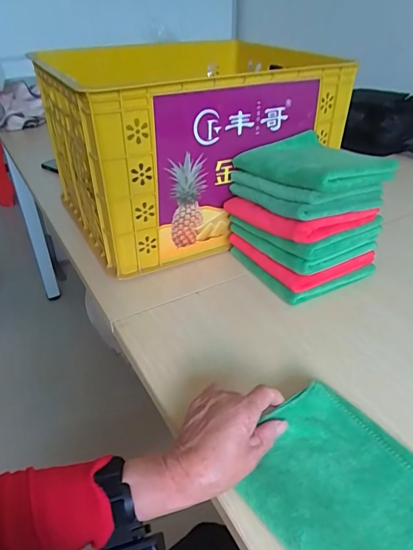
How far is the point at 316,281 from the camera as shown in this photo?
59.9 cm

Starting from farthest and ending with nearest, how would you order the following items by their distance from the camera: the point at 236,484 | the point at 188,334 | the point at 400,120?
the point at 400,120 > the point at 188,334 > the point at 236,484

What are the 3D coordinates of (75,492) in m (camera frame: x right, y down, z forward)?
(-0.106, 0.175, 0.327)

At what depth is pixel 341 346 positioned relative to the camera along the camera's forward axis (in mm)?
540

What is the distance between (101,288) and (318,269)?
0.330 m

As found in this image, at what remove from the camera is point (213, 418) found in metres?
0.367

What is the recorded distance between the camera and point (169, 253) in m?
0.679

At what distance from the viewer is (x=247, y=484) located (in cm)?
36.1

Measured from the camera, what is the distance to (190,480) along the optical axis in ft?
1.108

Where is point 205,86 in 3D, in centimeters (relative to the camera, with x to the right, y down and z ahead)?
(-0.1, -27.4, 59.0)

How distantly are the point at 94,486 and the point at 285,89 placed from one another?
60.3 centimetres

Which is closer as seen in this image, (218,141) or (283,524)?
(283,524)

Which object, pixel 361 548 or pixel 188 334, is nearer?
pixel 361 548

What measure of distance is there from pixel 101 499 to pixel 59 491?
0.121 feet

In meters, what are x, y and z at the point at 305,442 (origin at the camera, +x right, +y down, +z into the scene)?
(0.097, 0.165, 0.400)

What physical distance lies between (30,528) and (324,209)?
0.474 metres

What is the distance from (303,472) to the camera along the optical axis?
0.373 m

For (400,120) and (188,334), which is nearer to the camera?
(188,334)

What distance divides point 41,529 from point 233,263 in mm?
471

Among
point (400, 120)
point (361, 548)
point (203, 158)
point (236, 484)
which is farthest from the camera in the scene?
point (400, 120)

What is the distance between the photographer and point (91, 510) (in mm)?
324

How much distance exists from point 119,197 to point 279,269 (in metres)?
0.259

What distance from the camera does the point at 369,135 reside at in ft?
4.386
